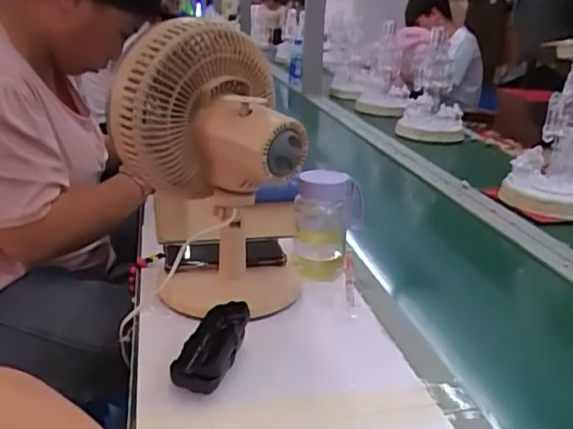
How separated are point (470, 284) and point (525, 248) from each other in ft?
1.03

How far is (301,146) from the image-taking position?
0.64 m

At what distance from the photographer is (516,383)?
4.367 ft

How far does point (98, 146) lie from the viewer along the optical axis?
1.09m

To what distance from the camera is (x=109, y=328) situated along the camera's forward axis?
2.705 feet

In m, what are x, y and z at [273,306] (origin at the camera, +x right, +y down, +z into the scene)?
(-0.016, 0.116, 0.711)

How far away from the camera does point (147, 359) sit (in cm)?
63.8

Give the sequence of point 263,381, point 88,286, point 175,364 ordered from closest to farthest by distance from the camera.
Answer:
point 175,364
point 263,381
point 88,286

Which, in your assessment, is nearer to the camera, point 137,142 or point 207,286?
point 137,142

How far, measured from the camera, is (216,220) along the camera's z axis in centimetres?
74.0

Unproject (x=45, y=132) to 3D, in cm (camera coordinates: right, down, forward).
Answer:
(-36.3, -12.4, 86.5)

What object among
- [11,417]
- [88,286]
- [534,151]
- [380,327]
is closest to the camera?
[11,417]

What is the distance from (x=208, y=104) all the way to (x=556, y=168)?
0.85 meters

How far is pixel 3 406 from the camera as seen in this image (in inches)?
12.38

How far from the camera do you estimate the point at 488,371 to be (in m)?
1.38

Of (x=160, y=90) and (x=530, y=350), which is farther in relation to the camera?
(x=530, y=350)

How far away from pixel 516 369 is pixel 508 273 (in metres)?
0.25

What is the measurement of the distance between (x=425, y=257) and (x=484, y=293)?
0.594ft

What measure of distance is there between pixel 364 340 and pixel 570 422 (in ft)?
2.69

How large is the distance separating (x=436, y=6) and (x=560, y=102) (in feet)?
5.90

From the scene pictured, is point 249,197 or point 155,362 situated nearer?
point 155,362

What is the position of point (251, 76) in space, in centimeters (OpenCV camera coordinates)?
(-4.6, -18.2, 74.1)

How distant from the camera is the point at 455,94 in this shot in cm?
257.3
